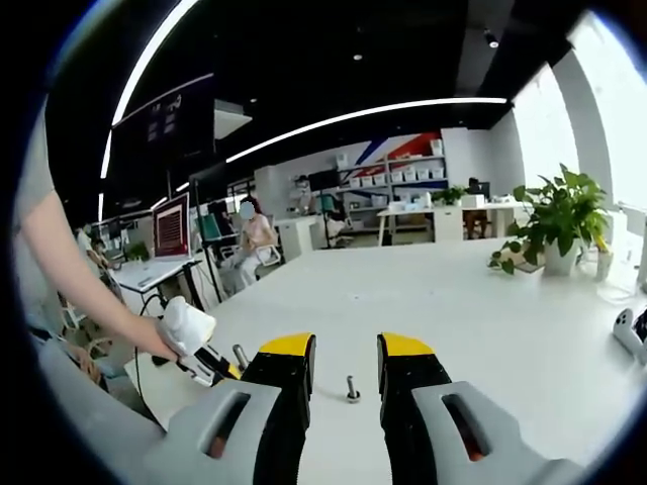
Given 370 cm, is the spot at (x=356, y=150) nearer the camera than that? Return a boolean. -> False
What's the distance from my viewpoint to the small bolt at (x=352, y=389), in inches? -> I'd estimate 9.6 in.
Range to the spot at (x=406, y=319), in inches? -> 17.5 in, roughly.
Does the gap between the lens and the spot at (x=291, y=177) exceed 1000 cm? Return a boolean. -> False
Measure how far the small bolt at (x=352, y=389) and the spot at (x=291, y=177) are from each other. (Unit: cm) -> Best guess: 631.4 cm.
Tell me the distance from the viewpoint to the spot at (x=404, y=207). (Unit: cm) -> 308.1 cm from the camera.
